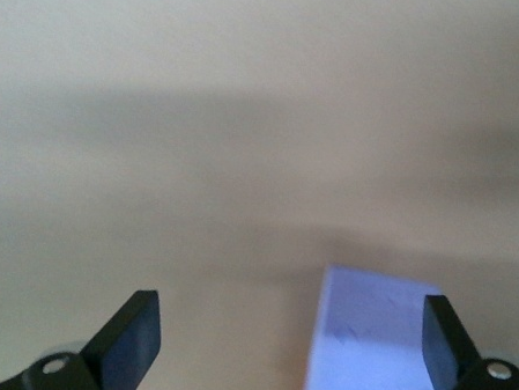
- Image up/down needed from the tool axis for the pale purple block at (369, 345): down
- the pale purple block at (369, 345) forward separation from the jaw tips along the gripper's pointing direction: 0.030 m
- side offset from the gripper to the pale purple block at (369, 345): 0.032 m to the right
